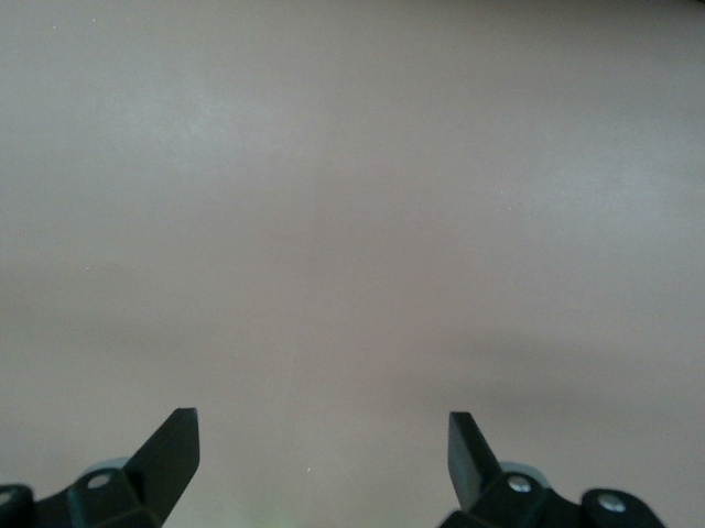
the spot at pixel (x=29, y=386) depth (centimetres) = 63.0
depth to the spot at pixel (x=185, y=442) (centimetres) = 14.1
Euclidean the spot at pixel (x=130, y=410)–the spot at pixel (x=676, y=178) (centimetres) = 84.1
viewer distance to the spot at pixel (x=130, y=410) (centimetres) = 63.2
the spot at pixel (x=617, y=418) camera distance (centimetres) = 61.3
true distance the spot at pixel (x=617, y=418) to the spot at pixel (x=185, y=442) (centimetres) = 66.4
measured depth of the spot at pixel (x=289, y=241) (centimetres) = 59.3
